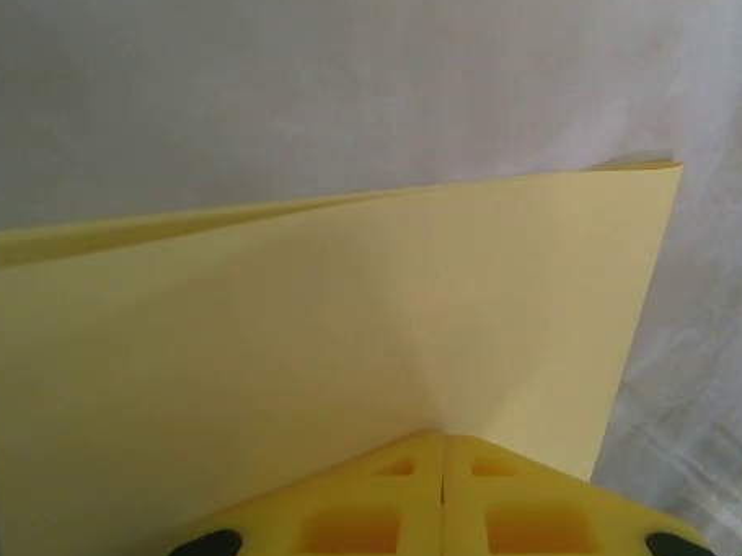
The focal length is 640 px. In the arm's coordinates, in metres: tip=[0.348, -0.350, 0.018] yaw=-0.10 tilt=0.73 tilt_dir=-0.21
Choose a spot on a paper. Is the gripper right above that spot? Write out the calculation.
Paper: pixel (336, 343)
Spot straight below the gripper: (442, 465)
Gap right in the picture ~ -0.015 m
Gap up in the picture ~ 0.032 m
Picture right, in the arm's axes = (cos(yaw), sin(yaw)) = (cos(-0.10), sin(-0.10)) = (0.995, -0.100)
Picture up, in the arm's axes = (-sin(yaw), cos(yaw)) = (0.100, 0.995)
Move = gap right * picture right + gap up * picture up = -0.015 * (0.995, -0.100) + 0.032 * (0.100, 0.995) = (-0.012, 0.033) m
Goal = tip + move = (0.348, -0.350) + (-0.012, 0.033) = (0.336, -0.317) m
Distance to move = sqrt((-0.012)**2 + 0.033**2) = 0.035 m
Lined up (within 0.02 m)? 0.035 >= 0.02, so no
